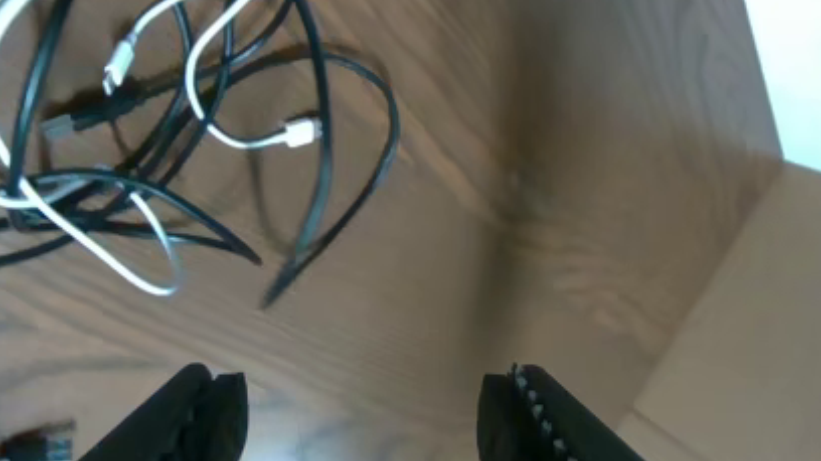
> Left of the end effector or right of it, where's the small plug at (41, 449)?
left
> How far does the hand have to reach forward to get level with the small plug at (41, 449)? I need it in centimeters.
17.0
